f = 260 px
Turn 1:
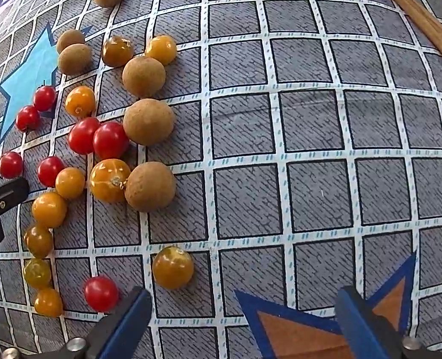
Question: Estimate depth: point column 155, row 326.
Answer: Approximately 13.3 cm

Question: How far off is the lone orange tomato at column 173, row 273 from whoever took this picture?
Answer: Approximately 12.3 cm

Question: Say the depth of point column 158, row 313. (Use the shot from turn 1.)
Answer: Approximately 13.4 cm

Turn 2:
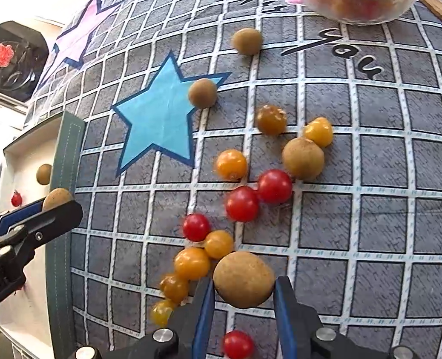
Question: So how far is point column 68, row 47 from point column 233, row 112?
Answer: Approximately 40.7 cm

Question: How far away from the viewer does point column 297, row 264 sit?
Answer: Approximately 15.9 cm

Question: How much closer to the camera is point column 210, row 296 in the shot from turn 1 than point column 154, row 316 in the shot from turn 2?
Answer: 3.9 cm

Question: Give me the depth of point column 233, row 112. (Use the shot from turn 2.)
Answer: Approximately 20.8 cm

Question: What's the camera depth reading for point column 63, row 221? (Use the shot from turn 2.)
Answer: Approximately 14.9 cm

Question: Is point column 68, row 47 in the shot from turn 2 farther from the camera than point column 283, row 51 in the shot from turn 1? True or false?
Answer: True

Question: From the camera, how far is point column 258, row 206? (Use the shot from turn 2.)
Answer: Approximately 16.9 cm

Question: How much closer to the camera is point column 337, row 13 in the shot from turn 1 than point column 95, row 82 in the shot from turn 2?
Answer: 15.0 cm

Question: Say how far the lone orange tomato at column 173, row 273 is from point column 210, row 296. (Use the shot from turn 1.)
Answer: Approximately 2.7 cm

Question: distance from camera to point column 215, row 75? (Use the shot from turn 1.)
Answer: Approximately 15.5 cm

